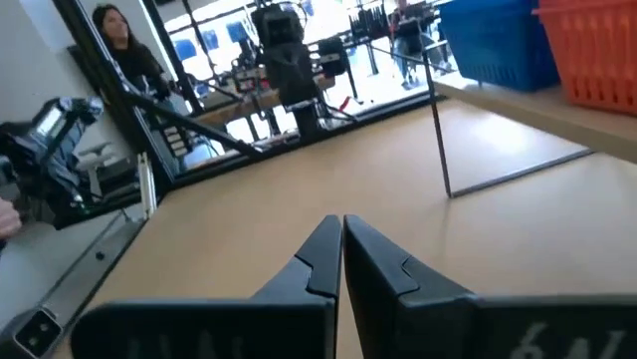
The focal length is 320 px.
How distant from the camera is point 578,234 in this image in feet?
1.00

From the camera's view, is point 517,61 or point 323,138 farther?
point 323,138

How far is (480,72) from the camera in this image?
294mm

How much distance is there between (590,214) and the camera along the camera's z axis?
1.058ft

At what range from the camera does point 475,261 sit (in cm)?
31.4

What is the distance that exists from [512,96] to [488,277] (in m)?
0.16

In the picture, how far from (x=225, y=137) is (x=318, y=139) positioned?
8.46 inches

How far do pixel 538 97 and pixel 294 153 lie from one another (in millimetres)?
546

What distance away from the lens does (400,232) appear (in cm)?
38.5

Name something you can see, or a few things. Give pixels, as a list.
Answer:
- person [118,40]

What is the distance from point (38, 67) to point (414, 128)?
305.8cm

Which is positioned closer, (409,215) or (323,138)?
(409,215)

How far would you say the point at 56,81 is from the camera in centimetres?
252.3

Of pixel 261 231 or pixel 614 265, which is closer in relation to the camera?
pixel 614 265

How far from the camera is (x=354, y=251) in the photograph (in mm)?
85

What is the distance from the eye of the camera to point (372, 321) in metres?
0.07

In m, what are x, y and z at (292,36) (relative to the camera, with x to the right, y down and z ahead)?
(-0.044, -0.236, 0.529)

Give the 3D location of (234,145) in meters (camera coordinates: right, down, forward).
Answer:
(-0.194, -0.081, 0.742)
